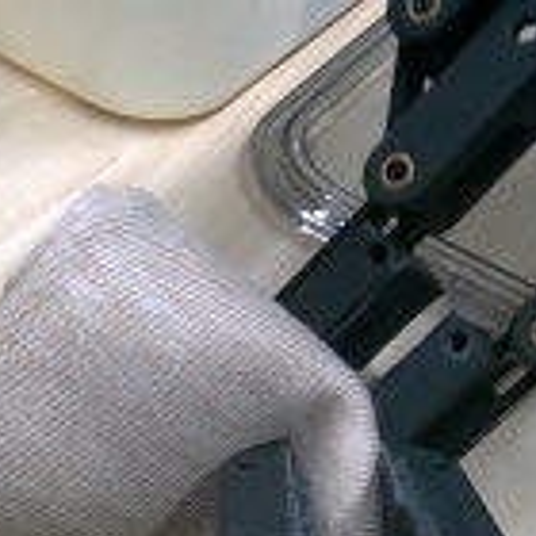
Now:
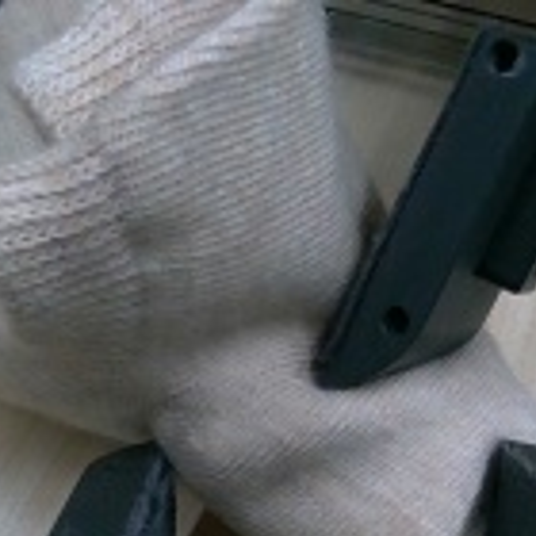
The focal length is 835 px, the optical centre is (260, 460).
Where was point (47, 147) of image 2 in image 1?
moved
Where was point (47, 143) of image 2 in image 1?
moved
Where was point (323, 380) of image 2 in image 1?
moved
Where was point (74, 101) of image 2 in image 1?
moved
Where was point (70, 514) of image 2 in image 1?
on the gripper
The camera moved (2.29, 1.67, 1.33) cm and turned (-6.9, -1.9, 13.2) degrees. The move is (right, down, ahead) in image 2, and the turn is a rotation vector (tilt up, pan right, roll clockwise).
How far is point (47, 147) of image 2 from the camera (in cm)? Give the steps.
In image 1: it moved, so can't triangulate
Depth ≈ 8.5 cm
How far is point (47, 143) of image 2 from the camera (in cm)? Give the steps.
In image 1: it moved, so can't triangulate
Depth ≈ 8.6 cm
